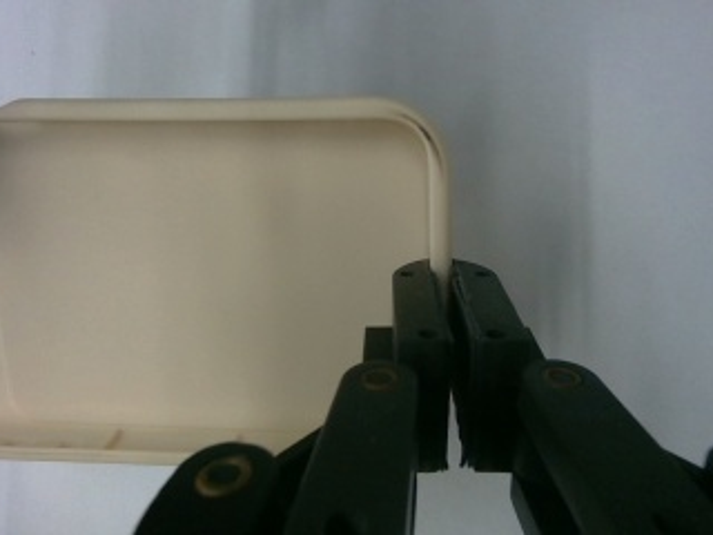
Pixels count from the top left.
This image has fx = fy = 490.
Euclidean distance pixel (665, 27) to the beige bin at (186, 268): 146 mm
depth reading for pixel (665, 27): 128 mm
camera-to-beige bin at (186, 268) distance: 124 mm
more distant of pixel (551, 409) / pixel (640, 286): pixel (640, 286)
